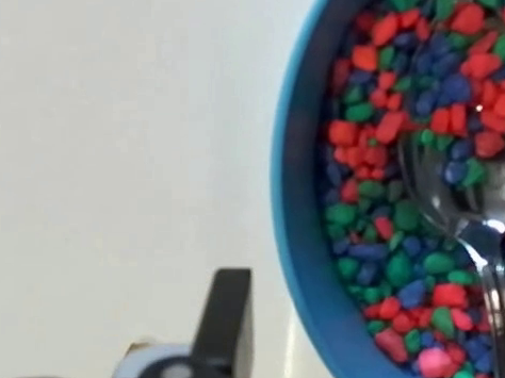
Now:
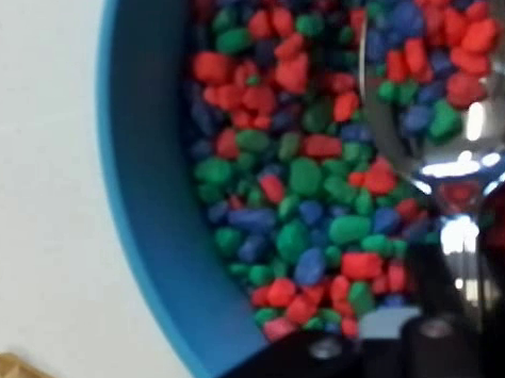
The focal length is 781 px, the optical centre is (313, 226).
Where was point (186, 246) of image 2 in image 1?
[316, 270]
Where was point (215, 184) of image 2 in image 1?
[341, 224]
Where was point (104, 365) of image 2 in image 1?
hidden
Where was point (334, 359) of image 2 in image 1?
on the gripper
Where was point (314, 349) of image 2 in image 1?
on the gripper
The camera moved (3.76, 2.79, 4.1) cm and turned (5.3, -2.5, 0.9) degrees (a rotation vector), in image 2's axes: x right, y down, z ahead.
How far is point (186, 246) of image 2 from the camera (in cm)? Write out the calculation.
Same point in image 1: (316, 270)
Lens distortion: small
With the camera's turn undone = (316, 270) rotated by (-5.3, 2.5, -0.9) degrees = (352, 343)
Shift in x = 352 - 186 = 166 px
Pixels from centre = 352 - 313 = 39 px
Depth = (focal length * move right - pixels from centre * move ahead) / shift = (781 * 3.76 - 39 * 4.1) / 166 = (2936.56 - 159.9) / 166 = 2776.66 / 166 = 16.7 cm
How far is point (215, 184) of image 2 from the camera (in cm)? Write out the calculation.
Same point in image 1: (341, 224)
Lens distortion: small
With the camera's turn undone = (341, 224) rotated by (-5.3, 2.5, -0.9) degrees = (376, 296)
Shift in x = 376 - 215 = 161 px
Pixels from centre = 376 - 313 = 63 px
Depth = (focal length * move right - pixels from centre * move ahead) / shift = (781 * 3.76 - 63 * 4.1) / 161 = (2936.56 - 258.3) / 161 = 2678.26 / 161 = 16.6 cm
